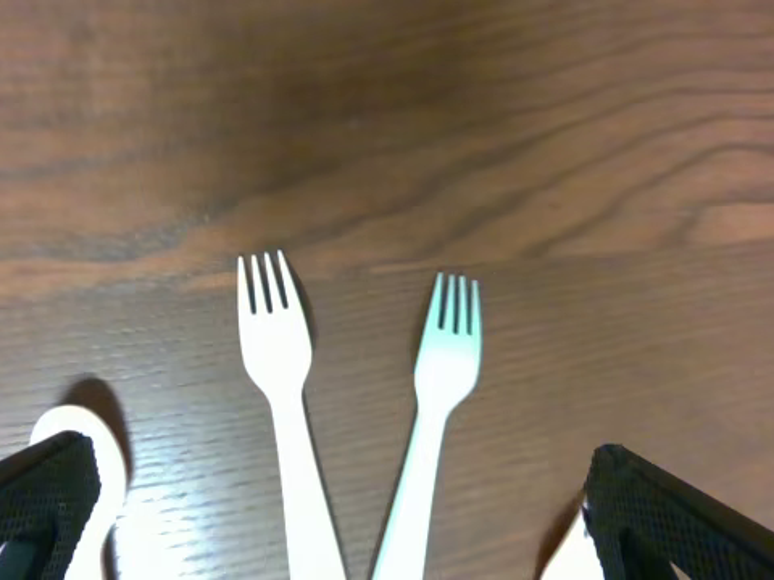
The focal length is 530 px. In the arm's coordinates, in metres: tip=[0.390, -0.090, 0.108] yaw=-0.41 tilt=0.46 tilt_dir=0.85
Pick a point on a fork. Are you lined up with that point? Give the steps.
Fork: pixel (447, 368)
Spot straight below the gripper: (295, 381)
Error right in the picture ≈ 0.060 m
Error up in the picture ≈ 0.005 m
Picture right, in the arm's axes = (cos(yaw), sin(yaw)) = (cos(-0.41), sin(-0.41)) = (0.917, -0.399)
Picture up, in the arm's axes = (-sin(yaw), cos(yaw)) = (0.399, 0.917)
Move = error right × picture right + error up × picture up = 0.060 × (0.917, -0.399) + 0.005 × (0.399, 0.917) = (0.057, -0.019) m
Goal = tip + move = (0.390, -0.090) + (0.057, -0.019) = (0.447, -0.109) m
Distance to move = √(0.057² + (-0.019)²) = 0.060 m
Lined up (within 0.02 m)? 0.060 ≥ 0.02, so no
